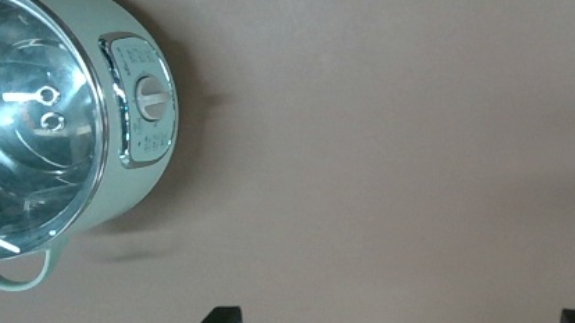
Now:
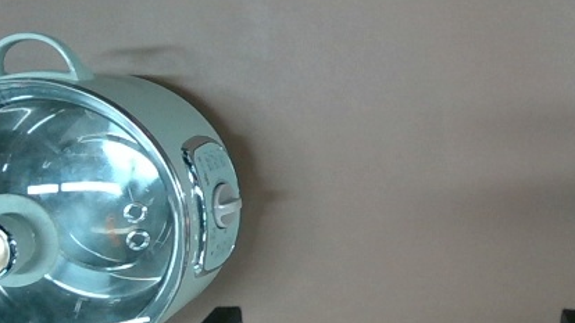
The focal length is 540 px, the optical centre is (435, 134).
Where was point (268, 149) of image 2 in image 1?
[207, 52]
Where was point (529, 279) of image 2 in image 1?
[476, 175]
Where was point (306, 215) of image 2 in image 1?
[248, 118]
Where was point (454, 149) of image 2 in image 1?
[391, 43]
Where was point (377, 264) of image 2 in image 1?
[321, 165]
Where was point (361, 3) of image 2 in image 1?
out of view
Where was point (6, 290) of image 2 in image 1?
out of view
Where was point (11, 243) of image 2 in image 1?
out of view
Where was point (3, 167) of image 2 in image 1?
out of view
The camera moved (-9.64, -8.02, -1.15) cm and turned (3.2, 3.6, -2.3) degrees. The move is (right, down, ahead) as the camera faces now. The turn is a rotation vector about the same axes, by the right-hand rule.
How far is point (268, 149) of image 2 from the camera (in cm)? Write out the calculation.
Match in image 1: (207, 52)
Lens distortion: small
With the camera's turn undone = (207, 52) rotated by (-3.2, -3.6, 2.3) degrees = (171, 71)
Parallax in x = 171 − 268 = -97 px
Pixels from centre = 171 − 435 = -264 px
Depth = (focal length × move right − pixels from centre × move ahead) ÷ parallax = (540 × (-9.64) − (-264) × (-1.15)) ÷ (-97) = (-5205.6 − 303.6) ÷ (-97) = -5509.2 ÷ (-97) = 56.8 cm
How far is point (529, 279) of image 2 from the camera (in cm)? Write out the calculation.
Match in image 1: (476, 175)
Lens distortion: small
With the camera's turn undone = (476, 175) rotated by (-3.2, -3.6, 2.3) degrees = (440, 206)
Parallax in x = 440 − 529 = -89 px
Pixels from centre = 440 − 435 = 5 px
Depth = (focal length × move right − pixels from centre × move ahead) ÷ parallax = (540 × (-9.64) − 5 × (-1.15)) ÷ (-89) = (-5205.6 − (-5.75)) ÷ (-89) = -5199.85 ÷ (-89) = 58.4 cm
